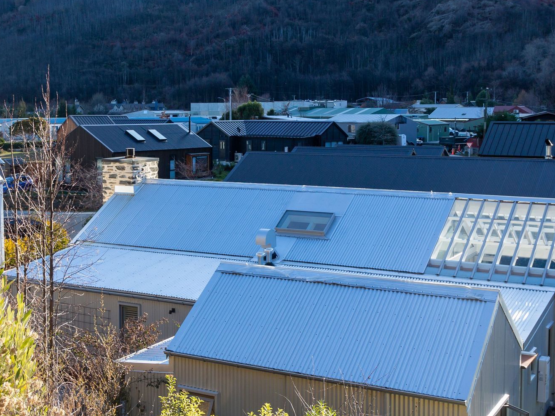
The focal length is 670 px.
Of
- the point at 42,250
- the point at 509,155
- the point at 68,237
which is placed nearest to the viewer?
the point at 42,250

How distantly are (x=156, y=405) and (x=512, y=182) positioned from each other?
18.1 metres

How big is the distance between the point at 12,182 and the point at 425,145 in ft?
105

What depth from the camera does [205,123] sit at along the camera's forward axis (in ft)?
199

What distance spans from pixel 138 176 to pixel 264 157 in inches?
440

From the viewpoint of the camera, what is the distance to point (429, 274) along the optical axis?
603 inches

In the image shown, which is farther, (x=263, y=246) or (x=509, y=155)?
(x=509, y=155)

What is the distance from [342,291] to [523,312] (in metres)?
4.39

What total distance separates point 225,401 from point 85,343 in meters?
4.35

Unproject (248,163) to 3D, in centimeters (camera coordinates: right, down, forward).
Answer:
(-134, -205, 3001)

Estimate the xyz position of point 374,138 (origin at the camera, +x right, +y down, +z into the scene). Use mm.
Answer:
(7678, -5701, 54497)

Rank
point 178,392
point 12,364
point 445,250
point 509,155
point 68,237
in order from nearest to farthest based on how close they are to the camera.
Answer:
point 12,364 < point 178,392 < point 445,250 < point 68,237 < point 509,155

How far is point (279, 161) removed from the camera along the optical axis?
30.1 meters

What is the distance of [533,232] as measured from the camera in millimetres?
15764

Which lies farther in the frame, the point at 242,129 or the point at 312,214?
the point at 242,129

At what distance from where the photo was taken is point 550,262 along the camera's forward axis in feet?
49.5

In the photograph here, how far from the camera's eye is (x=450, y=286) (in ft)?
36.3

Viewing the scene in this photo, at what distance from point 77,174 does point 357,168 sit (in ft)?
57.6

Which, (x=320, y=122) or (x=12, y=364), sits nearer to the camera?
(x=12, y=364)

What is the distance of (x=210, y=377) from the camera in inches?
429

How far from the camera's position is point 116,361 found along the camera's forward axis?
39.0ft

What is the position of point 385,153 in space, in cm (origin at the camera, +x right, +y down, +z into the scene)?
(515, -268, 3291)

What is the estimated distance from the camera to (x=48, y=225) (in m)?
14.1
